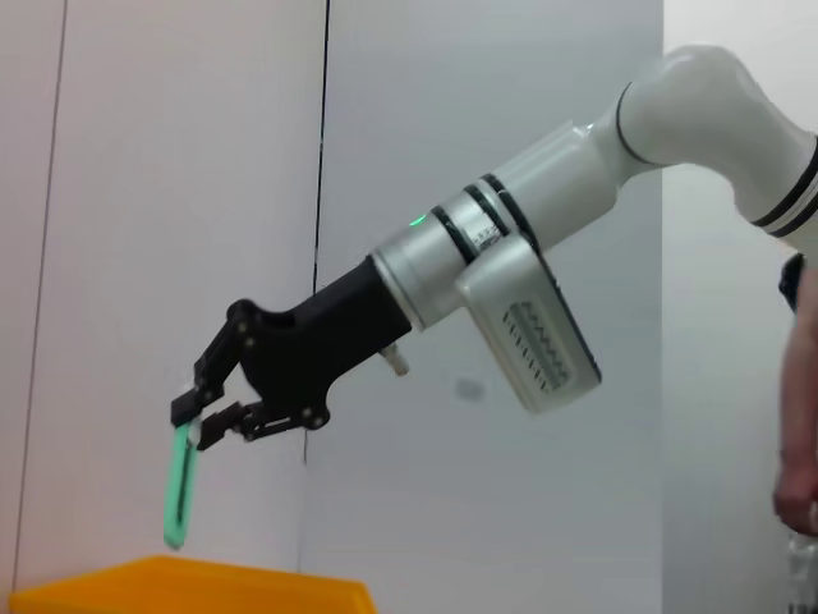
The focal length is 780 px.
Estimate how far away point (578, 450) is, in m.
0.824
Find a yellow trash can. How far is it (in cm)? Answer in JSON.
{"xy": [157, 585], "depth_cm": 59.9}
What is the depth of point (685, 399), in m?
2.438
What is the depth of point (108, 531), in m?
0.631
